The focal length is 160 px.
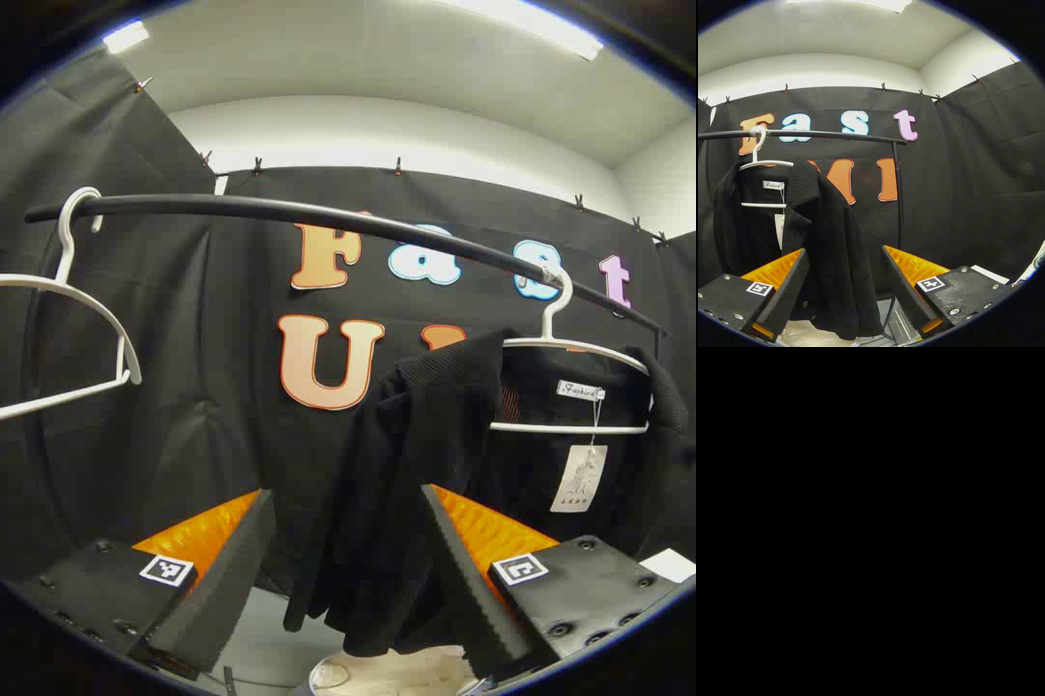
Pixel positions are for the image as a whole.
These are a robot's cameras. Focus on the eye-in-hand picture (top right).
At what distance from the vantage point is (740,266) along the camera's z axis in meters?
0.197

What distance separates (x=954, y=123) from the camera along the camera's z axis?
136.3 centimetres

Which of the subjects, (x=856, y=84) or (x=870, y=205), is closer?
(x=870, y=205)

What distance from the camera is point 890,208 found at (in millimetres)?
1035

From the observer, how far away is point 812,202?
0.212 m

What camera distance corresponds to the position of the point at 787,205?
18.9 centimetres

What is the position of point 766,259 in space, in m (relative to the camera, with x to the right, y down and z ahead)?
(-0.235, 0.236, 0.245)

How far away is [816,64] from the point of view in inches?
47.72

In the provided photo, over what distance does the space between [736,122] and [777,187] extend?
1066 millimetres

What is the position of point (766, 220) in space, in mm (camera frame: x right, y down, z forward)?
(-221, 118, 263)

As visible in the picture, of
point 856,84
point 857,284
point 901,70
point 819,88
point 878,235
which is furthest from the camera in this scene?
point 901,70

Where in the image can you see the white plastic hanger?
[783,163]

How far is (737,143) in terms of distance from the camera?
749 millimetres

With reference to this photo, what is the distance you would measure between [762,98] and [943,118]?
1.793m

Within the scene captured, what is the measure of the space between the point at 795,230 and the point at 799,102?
48.47 inches

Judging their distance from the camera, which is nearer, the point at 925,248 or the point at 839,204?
the point at 839,204

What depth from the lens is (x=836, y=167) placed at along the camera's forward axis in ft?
3.233

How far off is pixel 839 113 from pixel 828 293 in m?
1.233
